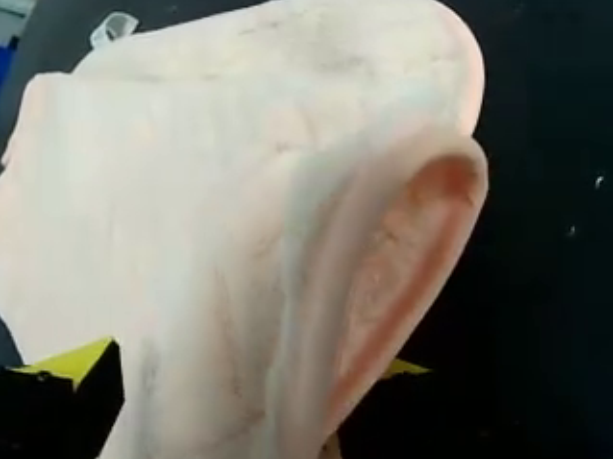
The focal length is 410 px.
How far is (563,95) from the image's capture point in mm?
95

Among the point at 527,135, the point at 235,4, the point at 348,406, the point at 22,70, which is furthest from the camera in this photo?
the point at 22,70

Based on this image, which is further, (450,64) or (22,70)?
(22,70)

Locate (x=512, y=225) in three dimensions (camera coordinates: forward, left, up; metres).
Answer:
(0.101, -0.057, 0.000)

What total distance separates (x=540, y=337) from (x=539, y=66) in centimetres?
7.5

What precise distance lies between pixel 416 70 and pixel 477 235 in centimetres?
5.2

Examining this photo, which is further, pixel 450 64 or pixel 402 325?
pixel 450 64

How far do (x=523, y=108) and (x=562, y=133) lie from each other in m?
0.014

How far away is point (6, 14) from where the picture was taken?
1299mm

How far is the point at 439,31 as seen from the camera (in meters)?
0.116

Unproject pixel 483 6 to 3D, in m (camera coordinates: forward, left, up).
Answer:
(0.112, -0.063, 0.072)

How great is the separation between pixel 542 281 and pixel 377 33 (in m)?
0.094

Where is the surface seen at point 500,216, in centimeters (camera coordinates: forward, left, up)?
(10.3, -5.4, 0.3)

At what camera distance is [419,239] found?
91mm

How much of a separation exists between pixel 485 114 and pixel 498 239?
3.6 cm

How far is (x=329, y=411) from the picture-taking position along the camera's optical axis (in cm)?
7.9

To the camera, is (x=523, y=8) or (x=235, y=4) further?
(x=235, y=4)

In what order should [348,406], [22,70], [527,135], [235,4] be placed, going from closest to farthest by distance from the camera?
[348,406] < [527,135] < [235,4] < [22,70]

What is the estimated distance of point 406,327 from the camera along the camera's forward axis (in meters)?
0.089

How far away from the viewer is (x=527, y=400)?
0.088 metres

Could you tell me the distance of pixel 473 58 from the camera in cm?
10.9

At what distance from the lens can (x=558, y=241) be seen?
0.092 m
